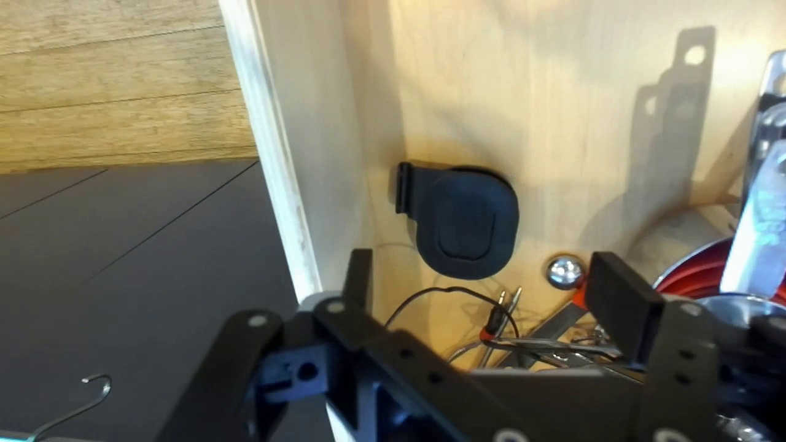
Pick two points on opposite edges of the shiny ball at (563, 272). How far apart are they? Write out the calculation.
True size ≈ 2.1 cm
Endpoints: (556, 288), (572, 256)
Size in the image = √((572 - 556)² + (288 - 256)²) = 36 px
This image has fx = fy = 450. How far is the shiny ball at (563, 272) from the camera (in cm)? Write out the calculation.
Depth = focal length · true size / size in the image = 450 · 2.1 / 36 = 26.2 cm
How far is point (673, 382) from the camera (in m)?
0.084
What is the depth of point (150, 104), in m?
1.197
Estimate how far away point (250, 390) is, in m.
0.087
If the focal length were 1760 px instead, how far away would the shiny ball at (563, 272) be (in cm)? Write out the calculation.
Depth = focal length · true size / size in the image = 1760 · 2.1 / 36 = 102.7 cm
